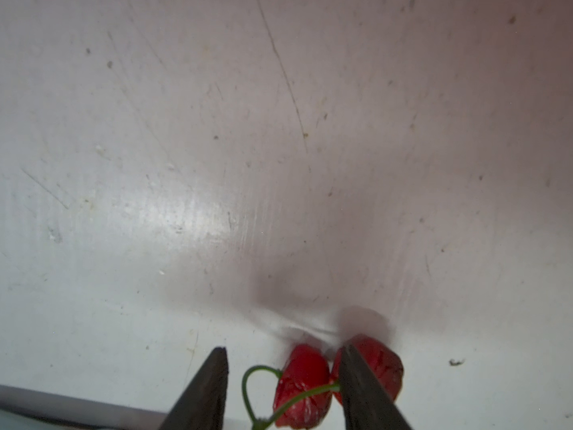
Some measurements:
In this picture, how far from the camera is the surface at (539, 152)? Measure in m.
Somewhere near 0.101m.
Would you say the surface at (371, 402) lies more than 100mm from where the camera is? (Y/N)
N
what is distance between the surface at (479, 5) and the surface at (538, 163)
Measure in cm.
I'd say 5.8cm.
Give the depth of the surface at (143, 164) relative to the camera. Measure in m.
0.101m from the camera.
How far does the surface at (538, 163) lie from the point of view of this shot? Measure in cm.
10.2cm.
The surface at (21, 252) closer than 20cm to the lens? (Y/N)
Y
